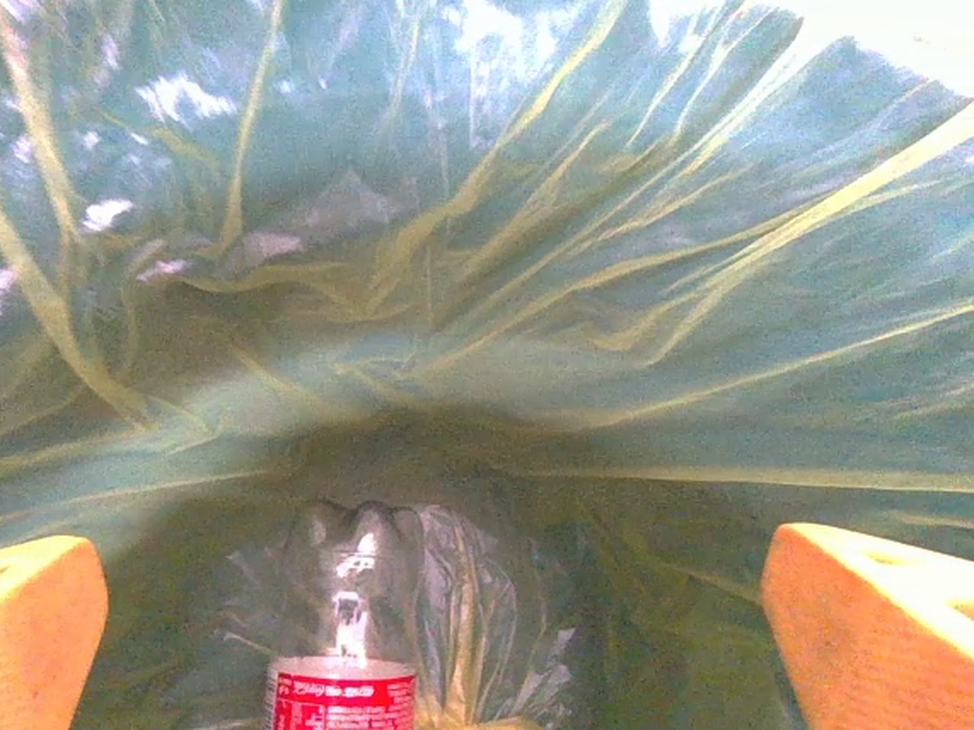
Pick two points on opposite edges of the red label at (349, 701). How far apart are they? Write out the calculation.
Real size ≈ 5.6 cm
Opposite edges: (272, 701), (413, 701)
Size in pixels = 413 - 272 = 141 px
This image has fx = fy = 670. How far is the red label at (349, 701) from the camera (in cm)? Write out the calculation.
Distance from the camera = focal length * real size / size in pixels = 670 * 5.6 / 141 = 26.6 cm
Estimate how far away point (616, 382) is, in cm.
17.6
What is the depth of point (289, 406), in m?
0.204
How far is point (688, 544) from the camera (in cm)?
21.5
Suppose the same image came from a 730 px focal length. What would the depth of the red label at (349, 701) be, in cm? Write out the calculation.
Distance from the camera = focal length * real size / size in pixels = 730 * 5.6 / 141 = 29.0 cm
